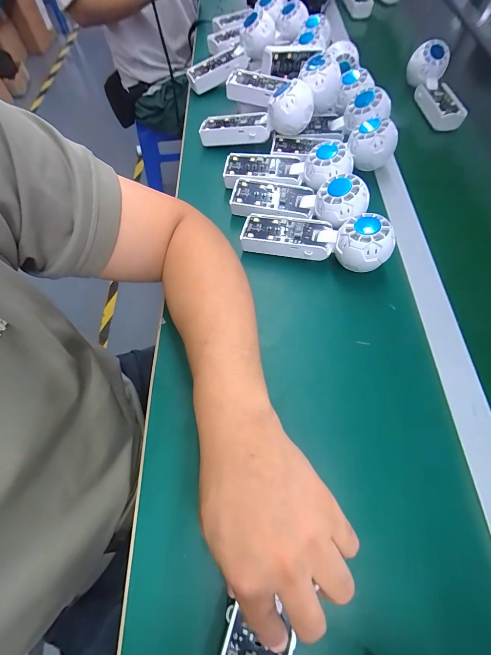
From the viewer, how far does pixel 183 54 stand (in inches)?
31.74

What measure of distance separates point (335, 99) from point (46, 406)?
54.2 centimetres

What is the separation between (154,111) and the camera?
3.040 feet

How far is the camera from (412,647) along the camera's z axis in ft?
0.670

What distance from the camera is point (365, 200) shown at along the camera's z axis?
339 mm

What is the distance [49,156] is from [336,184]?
288mm

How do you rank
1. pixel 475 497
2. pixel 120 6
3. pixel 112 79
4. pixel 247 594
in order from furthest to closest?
pixel 112 79 → pixel 120 6 → pixel 475 497 → pixel 247 594

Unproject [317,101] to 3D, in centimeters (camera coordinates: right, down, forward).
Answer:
(10.7, -33.9, 42.8)

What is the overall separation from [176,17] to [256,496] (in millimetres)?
1070

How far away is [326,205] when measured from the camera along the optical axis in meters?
0.340

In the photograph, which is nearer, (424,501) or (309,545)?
(309,545)

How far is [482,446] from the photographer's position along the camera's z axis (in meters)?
0.271

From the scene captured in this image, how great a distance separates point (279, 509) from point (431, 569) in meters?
0.175

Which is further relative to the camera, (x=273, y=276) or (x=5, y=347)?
(x=273, y=276)

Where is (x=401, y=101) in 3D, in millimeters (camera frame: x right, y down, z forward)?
(308, -444, 561)

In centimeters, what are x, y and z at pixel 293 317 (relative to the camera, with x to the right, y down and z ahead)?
(6.1, -1.2, 36.6)

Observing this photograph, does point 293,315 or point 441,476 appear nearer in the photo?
point 441,476

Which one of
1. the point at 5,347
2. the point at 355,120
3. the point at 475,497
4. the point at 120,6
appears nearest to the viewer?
the point at 5,347

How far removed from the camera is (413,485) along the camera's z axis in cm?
27.7

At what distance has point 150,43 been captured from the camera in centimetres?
77.2

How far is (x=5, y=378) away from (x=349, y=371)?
319 mm

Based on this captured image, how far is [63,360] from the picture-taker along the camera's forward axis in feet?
0.762

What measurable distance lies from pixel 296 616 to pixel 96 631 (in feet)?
1.072
